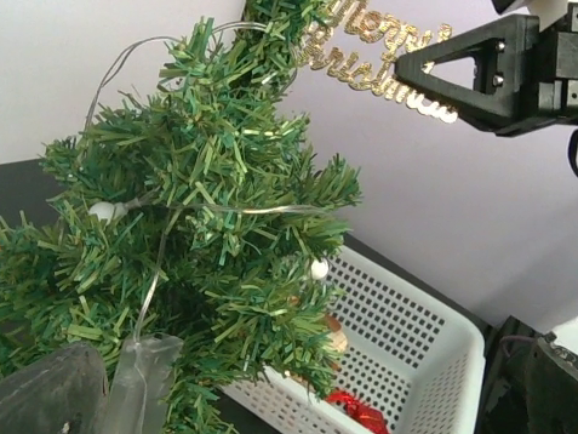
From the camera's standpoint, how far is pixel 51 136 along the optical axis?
800 mm

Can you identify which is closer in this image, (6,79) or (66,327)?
(66,327)

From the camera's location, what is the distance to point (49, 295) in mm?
253

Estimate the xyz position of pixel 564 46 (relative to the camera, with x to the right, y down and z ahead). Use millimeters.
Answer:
(155, -96, 255)

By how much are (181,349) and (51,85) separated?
65.0 cm

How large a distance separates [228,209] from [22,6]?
627 millimetres

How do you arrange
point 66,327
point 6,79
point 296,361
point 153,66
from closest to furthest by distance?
1. point 66,327
2. point 296,361
3. point 6,79
4. point 153,66

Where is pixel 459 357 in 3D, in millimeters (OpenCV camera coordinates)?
(206, 168, 563)

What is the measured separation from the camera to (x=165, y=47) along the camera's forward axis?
2.907 ft

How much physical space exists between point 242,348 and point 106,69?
734 mm

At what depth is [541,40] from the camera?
0.930 ft

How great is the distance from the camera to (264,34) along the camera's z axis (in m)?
0.219

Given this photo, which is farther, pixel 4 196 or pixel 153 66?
pixel 153 66

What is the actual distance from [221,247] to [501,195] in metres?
0.721

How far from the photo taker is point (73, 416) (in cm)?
8.6

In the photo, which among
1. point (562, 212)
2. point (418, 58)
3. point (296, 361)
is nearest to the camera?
point (296, 361)

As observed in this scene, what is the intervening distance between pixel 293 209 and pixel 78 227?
9.6 cm

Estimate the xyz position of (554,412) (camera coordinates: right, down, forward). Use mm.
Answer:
(47, 35, 82)

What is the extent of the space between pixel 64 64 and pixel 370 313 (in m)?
0.597

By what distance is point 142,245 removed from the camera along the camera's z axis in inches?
9.68

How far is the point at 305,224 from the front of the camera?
252 millimetres

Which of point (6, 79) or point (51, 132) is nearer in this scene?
point (6, 79)

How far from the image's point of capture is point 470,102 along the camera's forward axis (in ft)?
0.948
